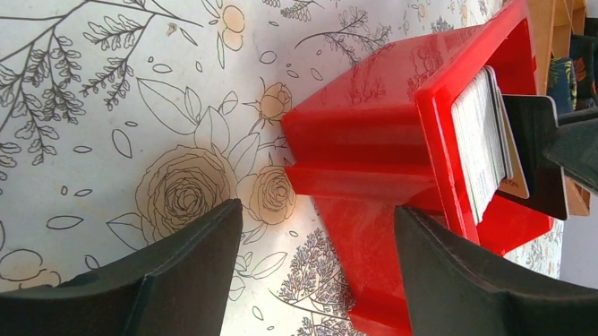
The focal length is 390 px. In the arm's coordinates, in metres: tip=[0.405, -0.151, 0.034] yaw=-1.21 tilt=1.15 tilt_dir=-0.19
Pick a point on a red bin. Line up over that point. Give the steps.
Red bin: at (371, 138)
Going straight down, the gripper lands at: (271, 201)
Error right in the picture ≈ 0.003 m
Error up in the picture ≈ 0.026 m
Picture right, in the arm's axes = (cos(yaw), sin(yaw)) = (cos(-1.21), sin(-1.21)) = (0.353, -0.936)
Picture up, in the arm's axes = (-sin(yaw), cos(yaw)) = (0.936, 0.353)
Move = error right · picture right + error up · picture up = 0.003 · (0.353, -0.936) + 0.026 · (0.936, 0.353) = (0.025, 0.006) m
Target = tip + move = (0.405, -0.151) + (0.025, 0.006) = (0.430, -0.145) m
Distance to move = √(0.025² + 0.006²) = 0.026 m
Already lined up (within 0.02 m)? 0.026 ≥ 0.02, so no
